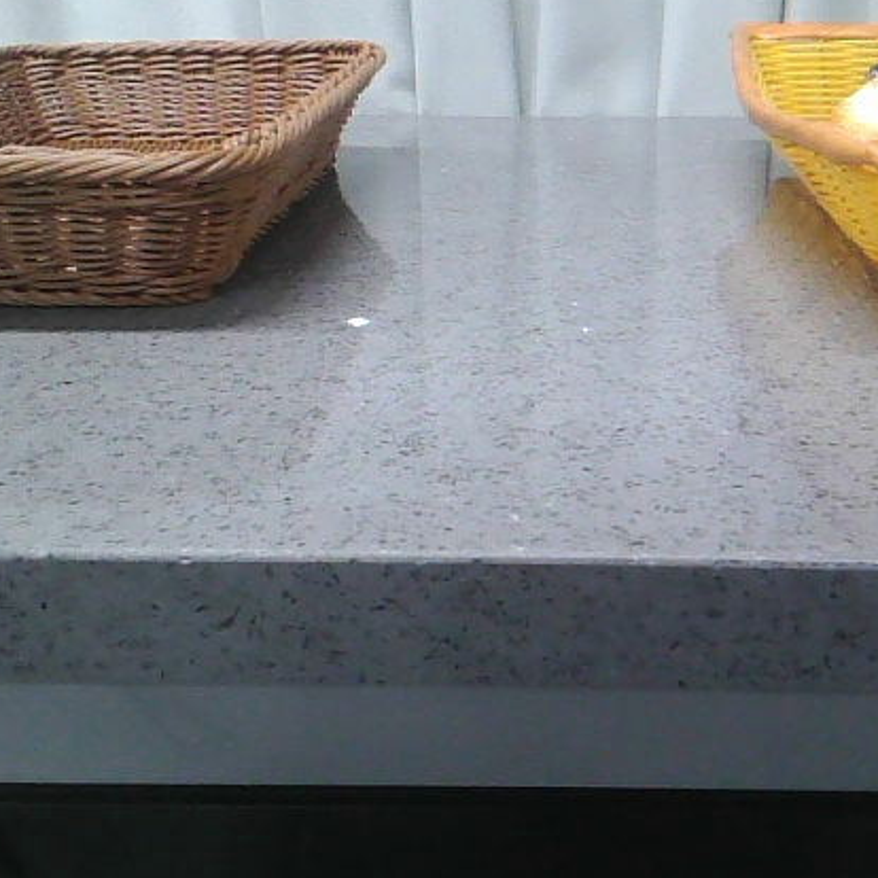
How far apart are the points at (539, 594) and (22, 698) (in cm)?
15.4
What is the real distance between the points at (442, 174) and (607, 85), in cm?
15.1
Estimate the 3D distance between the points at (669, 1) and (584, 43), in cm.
7.3
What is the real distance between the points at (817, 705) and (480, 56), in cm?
64.7
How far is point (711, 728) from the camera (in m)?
0.294
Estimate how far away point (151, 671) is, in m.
0.266
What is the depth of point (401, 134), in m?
0.846
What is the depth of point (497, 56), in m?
0.816
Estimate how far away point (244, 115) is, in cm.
66.1
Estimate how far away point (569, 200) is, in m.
0.859
